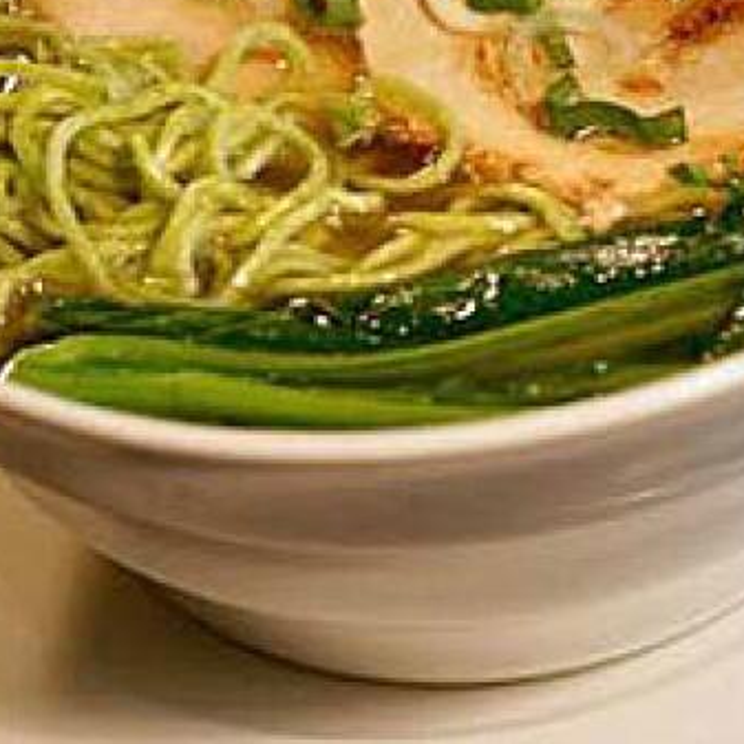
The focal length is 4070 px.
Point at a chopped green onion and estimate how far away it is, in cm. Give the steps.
Pixel: (608, 118)
Opposite edges: (546, 104), (685, 135)
Apparent span = sqrt((685 - 546)^2 + (135 - 104)^2) = 142 px
Real span ≈ 1.8 cm
Distance from the camera = focal length * real span / apparent span = 4070 * 1.8 / 142 = 51.6 cm
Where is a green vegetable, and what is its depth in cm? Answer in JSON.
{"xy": [442, 356], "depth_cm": 45.8}
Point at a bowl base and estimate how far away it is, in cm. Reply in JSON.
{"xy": [431, 643], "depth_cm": 46.9}
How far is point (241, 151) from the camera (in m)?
0.510
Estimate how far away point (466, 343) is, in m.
0.458
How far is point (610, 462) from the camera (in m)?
0.425
